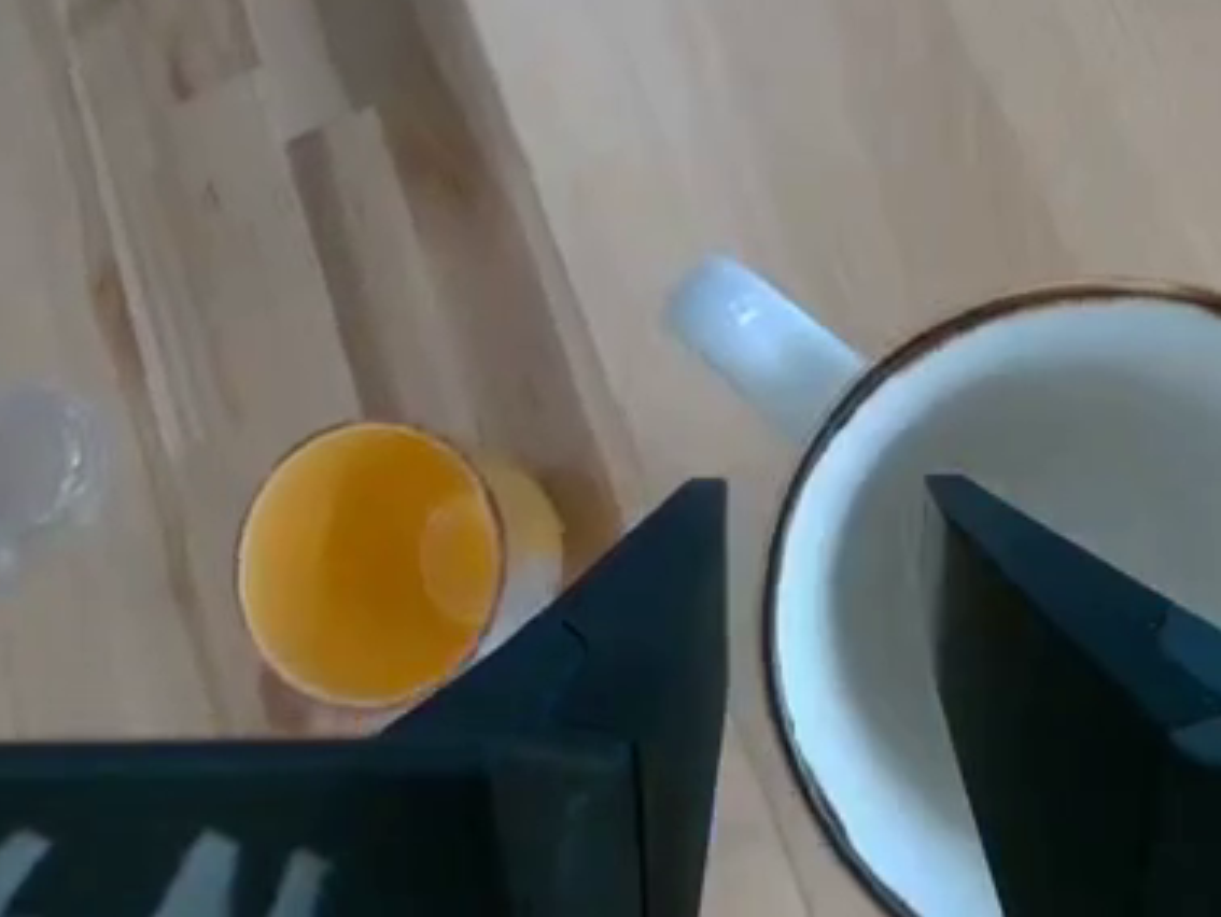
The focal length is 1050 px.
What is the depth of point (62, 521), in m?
0.439
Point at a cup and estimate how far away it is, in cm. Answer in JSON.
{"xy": [398, 550], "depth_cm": 39.2}
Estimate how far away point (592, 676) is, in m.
0.065
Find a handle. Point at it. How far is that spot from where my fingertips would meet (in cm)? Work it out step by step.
Where the fingertips would meet: pixel (835, 517), depth ≈ 10.9 cm
Handle: pixel (751, 350), depth ≈ 25.6 cm
Forward = object depth - fingertip depth = 25.6 - 10.9 = 14.7 cm
Right of the fingertips ≈ -0.6 cm
Down from the fingertips ≈ -1.6 cm
Distance = sqrt(forward^2 + right^2 + down^2) = sqrt(14.7^2 + (-0.6)^2 + (-1.6)^2) = 14.8 cm
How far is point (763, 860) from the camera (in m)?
0.381
